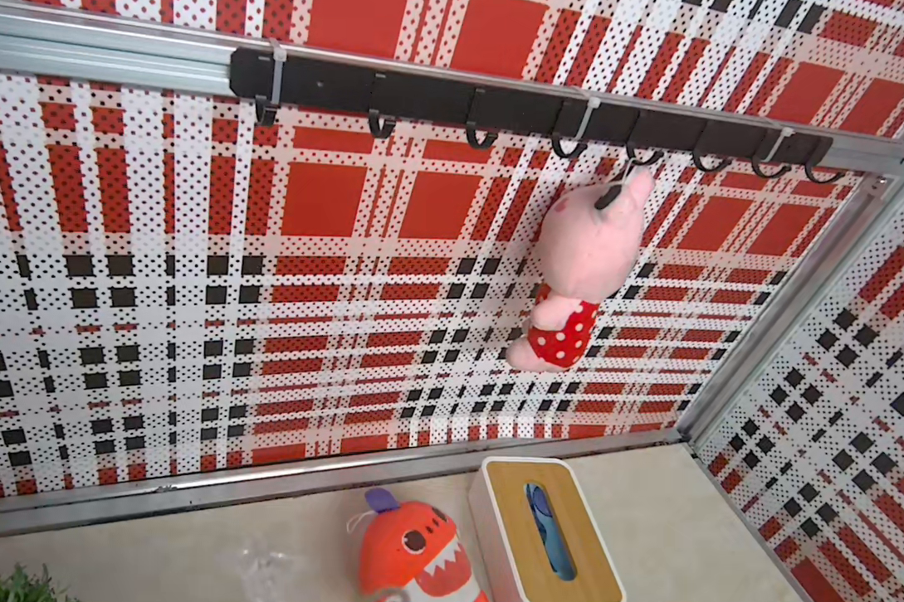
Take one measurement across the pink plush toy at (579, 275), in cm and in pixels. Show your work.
Physical span ≈ 17.7 cm
Endpoints: (554, 371), (604, 184)
Span in the image = sqrt((604 - 554)^2 + (371 - 184)^2) = 194 px
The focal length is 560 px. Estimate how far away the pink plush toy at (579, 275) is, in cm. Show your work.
Distance from the camera = focal length * physical span / span in the image = 560 * 17.7 / 194 = 51.1 cm
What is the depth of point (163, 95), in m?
0.395
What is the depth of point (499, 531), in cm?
62.3
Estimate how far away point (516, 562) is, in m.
0.597
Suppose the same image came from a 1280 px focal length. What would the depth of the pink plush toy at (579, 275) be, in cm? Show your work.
Distance from the camera = focal length * physical span / span in the image = 1280 * 17.7 / 194 = 116.8 cm
